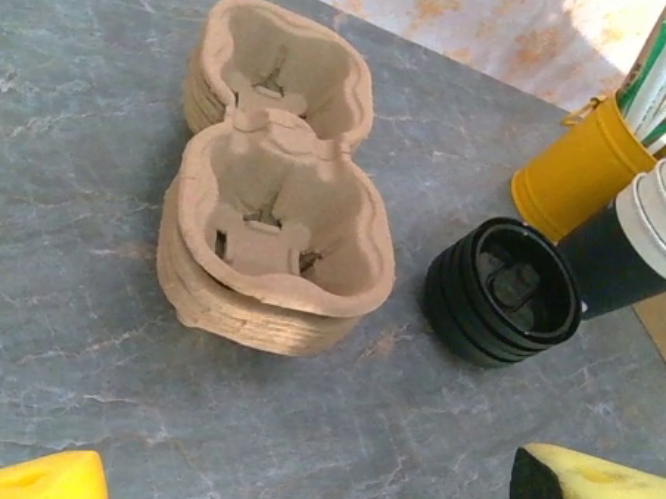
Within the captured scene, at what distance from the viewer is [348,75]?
1.194 feet

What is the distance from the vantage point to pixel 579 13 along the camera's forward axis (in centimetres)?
63.5

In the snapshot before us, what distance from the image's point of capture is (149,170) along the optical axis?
0.345m

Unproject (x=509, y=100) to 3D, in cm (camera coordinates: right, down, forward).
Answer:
(19.0, -16.1, 64.3)

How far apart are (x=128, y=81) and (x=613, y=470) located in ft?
1.196

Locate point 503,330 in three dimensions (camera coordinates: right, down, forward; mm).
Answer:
(102, 49, 354)

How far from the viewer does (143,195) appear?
33.4 centimetres

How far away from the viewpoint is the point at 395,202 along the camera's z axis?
452mm

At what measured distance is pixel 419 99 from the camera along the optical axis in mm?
548

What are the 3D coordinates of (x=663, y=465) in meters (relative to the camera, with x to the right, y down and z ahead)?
(0.258, 0.170, 0.462)

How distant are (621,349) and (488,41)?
35.2 cm

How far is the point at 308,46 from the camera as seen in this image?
369mm

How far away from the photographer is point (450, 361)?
39.7 cm

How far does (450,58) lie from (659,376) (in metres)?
0.368

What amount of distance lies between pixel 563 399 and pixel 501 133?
0.915ft

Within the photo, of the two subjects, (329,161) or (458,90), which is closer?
(329,161)

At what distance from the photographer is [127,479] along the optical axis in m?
0.253

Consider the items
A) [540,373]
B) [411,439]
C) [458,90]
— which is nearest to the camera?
[411,439]

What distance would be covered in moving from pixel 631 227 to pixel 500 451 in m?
0.179

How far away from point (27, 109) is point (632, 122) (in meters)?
0.430

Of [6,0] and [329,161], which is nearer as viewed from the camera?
[329,161]

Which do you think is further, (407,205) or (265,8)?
(407,205)

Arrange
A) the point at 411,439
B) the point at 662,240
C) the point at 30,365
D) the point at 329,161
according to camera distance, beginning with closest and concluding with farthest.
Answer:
the point at 30,365, the point at 329,161, the point at 411,439, the point at 662,240
